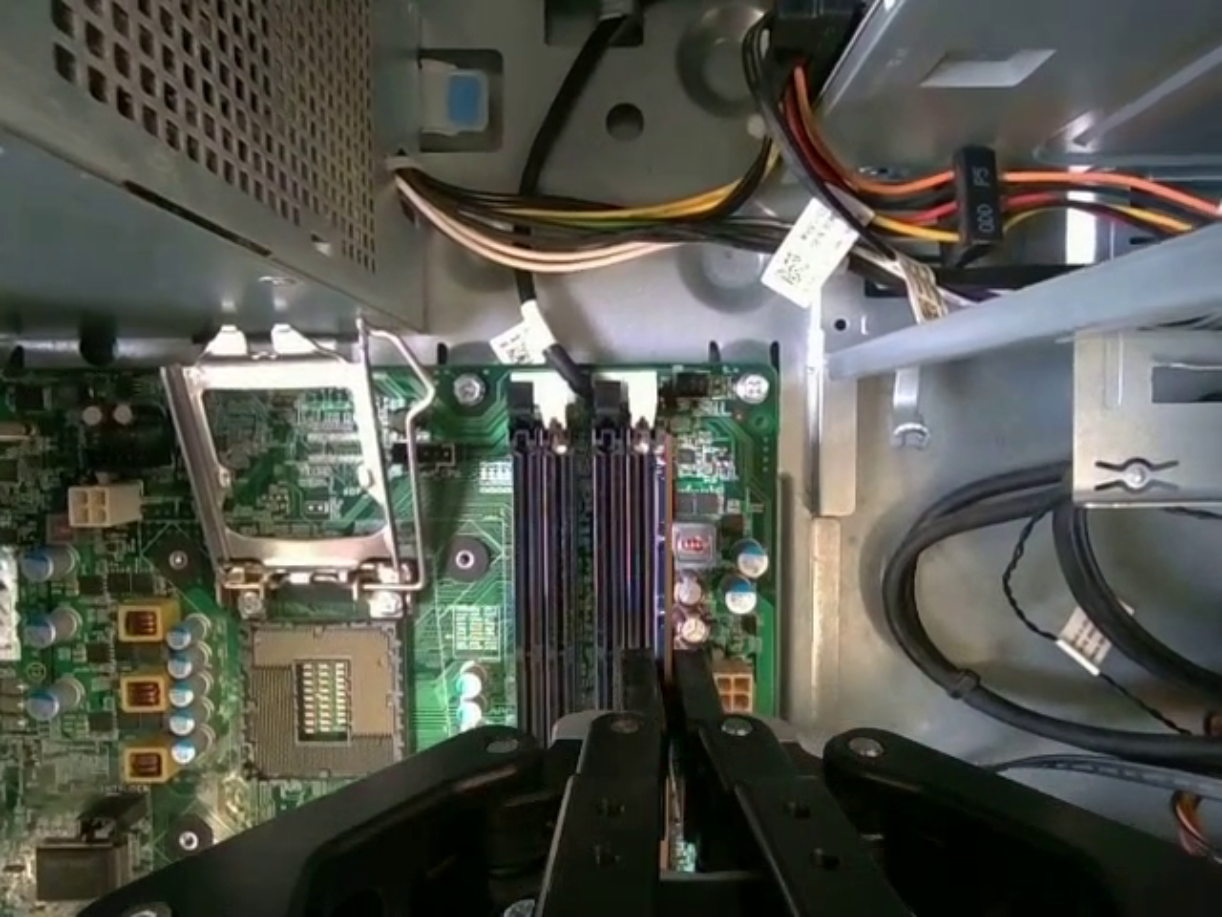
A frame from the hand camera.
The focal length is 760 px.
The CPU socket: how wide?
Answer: Roughly 3.9 centimeters
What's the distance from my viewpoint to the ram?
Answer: Roughly 18.8 centimeters
